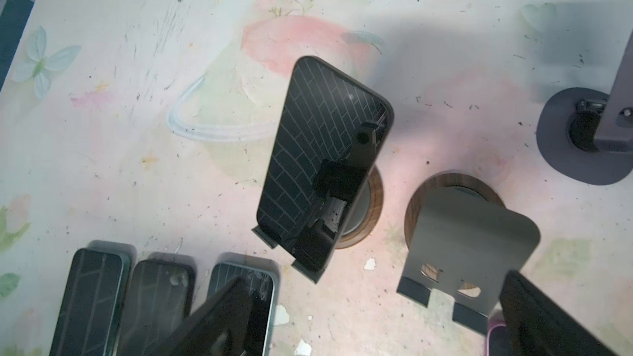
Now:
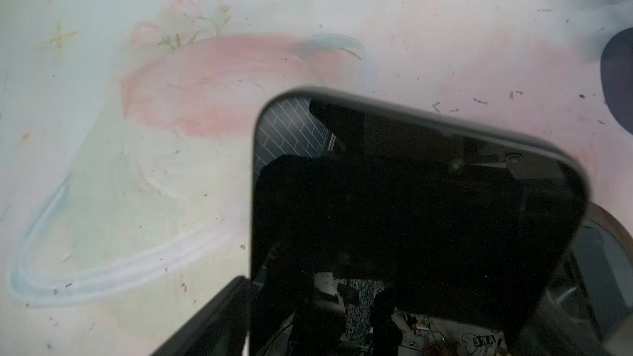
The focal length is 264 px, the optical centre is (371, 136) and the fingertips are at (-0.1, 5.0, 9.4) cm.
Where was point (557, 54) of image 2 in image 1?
[515, 90]
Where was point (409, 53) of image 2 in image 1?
[414, 60]
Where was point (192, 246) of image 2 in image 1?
[255, 131]
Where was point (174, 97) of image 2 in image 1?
[269, 46]
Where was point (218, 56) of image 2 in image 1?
[299, 28]
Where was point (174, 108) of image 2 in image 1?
[267, 52]
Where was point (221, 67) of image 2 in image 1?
[299, 35]
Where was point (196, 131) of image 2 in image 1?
[275, 69]
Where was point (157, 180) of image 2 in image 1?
[248, 89]
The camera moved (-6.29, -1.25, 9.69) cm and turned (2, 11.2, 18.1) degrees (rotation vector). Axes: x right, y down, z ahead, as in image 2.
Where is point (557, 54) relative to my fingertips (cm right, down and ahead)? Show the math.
Match in image 1: (515, 90)
Lens distortion: small
Without the rotation = (515, 90) rotated by (-2, -11.2, -18.1) degrees = (436, 71)
Parallax in x = 436 - 557 = -121 px
Pixels from centre = 436 - 371 = 65 px
Depth = (focal length * move right - pixels from centre * move ahead) / parallax = (264 * (-6.29) - 65 * 9.69) / (-121) = (-1660.56 - 629.85) / (-121) = -2290.41 / (-121) = 18.9 cm
Right of the camera ~ 13.3 cm
Down from the camera ~ -5.5 cm
From the fingertips = (right, down, depth) - fingertips = (13.3, -5.5, 18.9) - (-0.1, 5.0, 9.4) = (13.4, -10.5, 9.5) cm
Between the fingers? no
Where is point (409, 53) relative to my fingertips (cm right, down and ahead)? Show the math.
Match in image 1: (414, 60)
Lens distortion: small
Without the rotation = (414, 60) rotated by (-2, -11.2, -18.1) degrees = (339, 69)
Parallax in x = 339 - 409 = -70 px
Pixels from centre = 339 - 371 = -32 px
Depth = (focal length * move right - pixels from centre * move ahead) / parallax = (264 * (-6.29) - (-32) * 9.69) / (-70) = (-1660.56 - (-310.08)) / (-70) = -1350.48 / (-70) = 19.3 cm
Right of the camera ~ 2.8 cm
Down from the camera ~ -5.6 cm
From the fingertips = (right, down, depth) - fingertips = (2.8, -5.6, 19.3) - (-0.1, 5.0, 9.4) = (2.9, -10.6, 9.9) cm
Between the fingers? no
